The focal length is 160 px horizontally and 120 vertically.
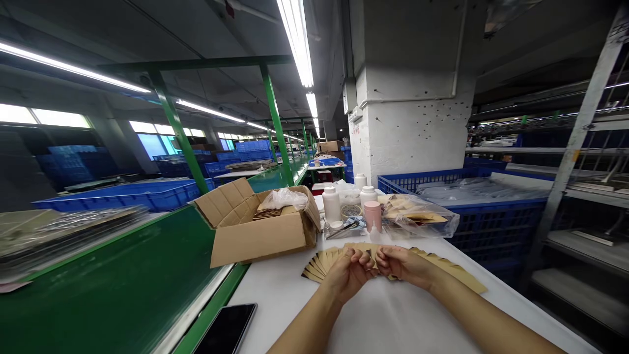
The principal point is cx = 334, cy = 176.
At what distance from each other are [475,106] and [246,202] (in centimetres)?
291.6

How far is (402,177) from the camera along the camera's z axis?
118.8cm

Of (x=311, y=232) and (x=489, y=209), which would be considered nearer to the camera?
(x=311, y=232)

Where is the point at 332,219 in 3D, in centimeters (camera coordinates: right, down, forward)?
(-0.9, 23.1, 64.4)

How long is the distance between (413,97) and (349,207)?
40.28 inches

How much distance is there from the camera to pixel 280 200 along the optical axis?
0.592 meters

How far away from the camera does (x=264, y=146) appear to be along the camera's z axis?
2.906 meters

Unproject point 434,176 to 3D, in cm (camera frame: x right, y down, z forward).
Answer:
(77.5, -0.4, 122.2)

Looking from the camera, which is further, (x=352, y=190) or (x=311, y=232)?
(x=352, y=190)

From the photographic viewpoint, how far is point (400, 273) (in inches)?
12.78

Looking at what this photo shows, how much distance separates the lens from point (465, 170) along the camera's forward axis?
1.265 metres

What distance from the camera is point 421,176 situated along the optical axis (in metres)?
1.209

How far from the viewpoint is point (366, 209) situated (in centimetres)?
54.2

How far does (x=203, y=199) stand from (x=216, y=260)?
0.661ft

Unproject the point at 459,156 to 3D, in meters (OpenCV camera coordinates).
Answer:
(0.956, -0.199, 1.209)

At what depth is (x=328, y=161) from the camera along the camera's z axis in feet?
8.459

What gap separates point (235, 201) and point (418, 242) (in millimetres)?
642

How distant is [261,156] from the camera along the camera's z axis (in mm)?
3017

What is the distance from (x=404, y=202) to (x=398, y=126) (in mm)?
782

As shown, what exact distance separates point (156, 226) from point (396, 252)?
1.356 metres

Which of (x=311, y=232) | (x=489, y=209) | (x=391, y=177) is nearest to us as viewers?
(x=311, y=232)

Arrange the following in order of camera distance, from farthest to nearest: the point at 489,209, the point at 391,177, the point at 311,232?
the point at 391,177
the point at 489,209
the point at 311,232
